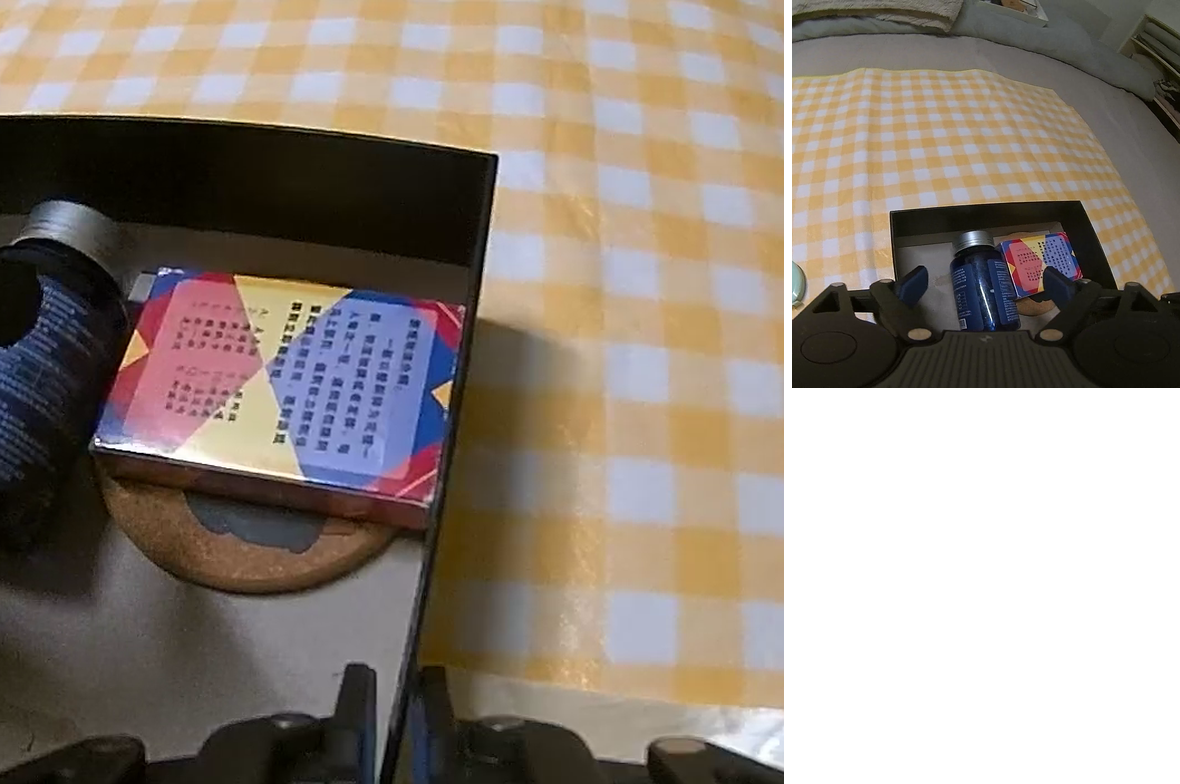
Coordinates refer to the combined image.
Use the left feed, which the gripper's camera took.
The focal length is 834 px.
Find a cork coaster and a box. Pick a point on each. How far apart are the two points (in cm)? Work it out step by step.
Cork coaster: at (260, 560), depth ≈ 21.5 cm
Box: at (180, 137), depth ≈ 21.1 cm
Offset in the image plane ≈ 11.8 cm
Depth offset = 21.5 - 21.1 = 0.4 cm
Distance = √(offset in the image plane² + depth offset²) = √(11.8² + 0.4²) = 11.8 cm
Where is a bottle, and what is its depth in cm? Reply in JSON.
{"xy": [6, 396], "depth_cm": 19.0}
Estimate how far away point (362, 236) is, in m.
0.233
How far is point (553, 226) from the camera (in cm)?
27.2
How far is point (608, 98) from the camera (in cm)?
30.0
